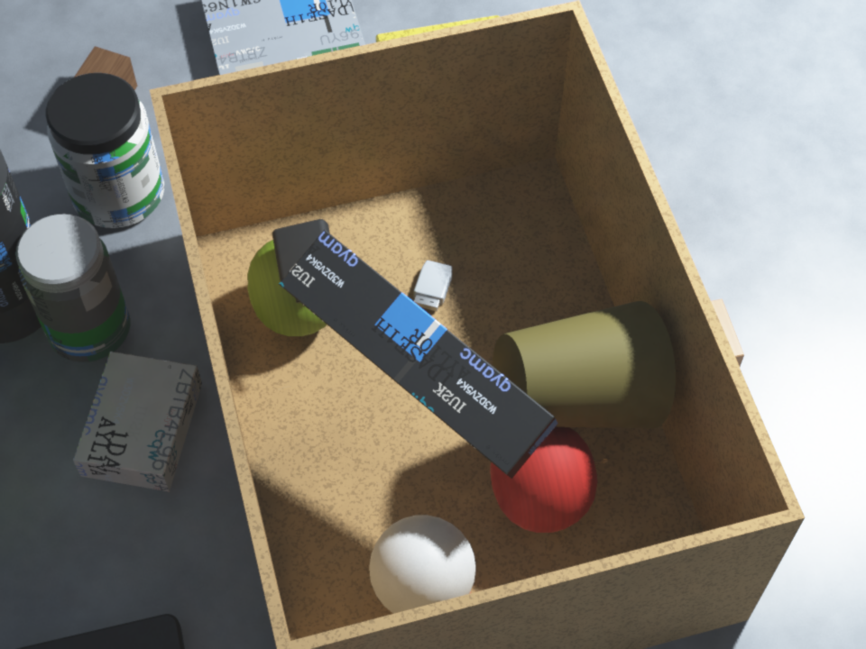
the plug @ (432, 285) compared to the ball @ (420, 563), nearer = the ball
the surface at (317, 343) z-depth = 106.7 cm
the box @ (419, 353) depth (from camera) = 89.2 cm
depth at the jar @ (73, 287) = 97.8 cm
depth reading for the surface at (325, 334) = 107.1 cm
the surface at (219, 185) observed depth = 106.9 cm
